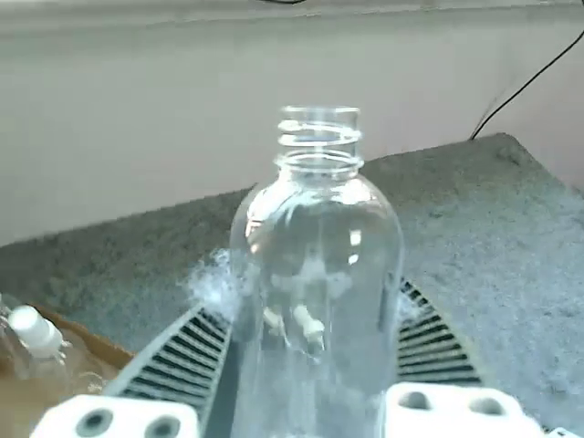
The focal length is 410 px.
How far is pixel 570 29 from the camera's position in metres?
0.580

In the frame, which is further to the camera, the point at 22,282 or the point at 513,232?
the point at 513,232

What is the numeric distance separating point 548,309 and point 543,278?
43mm

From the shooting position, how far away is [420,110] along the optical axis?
584mm

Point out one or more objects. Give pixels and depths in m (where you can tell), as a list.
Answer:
- clear bottle [314, 237]
- box [96, 345]: 0.413 m

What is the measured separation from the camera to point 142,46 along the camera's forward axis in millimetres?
378

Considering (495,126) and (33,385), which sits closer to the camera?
(33,385)

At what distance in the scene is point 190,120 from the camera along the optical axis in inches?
17.78

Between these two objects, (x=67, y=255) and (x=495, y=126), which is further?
(x=495, y=126)

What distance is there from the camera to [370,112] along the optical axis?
548 mm

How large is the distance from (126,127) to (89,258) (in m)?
0.164

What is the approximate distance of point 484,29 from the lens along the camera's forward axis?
0.520 meters

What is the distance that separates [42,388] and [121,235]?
0.183 m

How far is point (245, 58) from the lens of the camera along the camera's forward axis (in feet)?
1.396

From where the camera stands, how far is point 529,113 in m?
0.689

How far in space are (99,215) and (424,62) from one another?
1.456ft

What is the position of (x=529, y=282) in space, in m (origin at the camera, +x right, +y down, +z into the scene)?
(0.282, 0.076, 0.490)

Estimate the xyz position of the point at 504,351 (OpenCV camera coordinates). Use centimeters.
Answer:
(22.1, 13.9, 43.0)
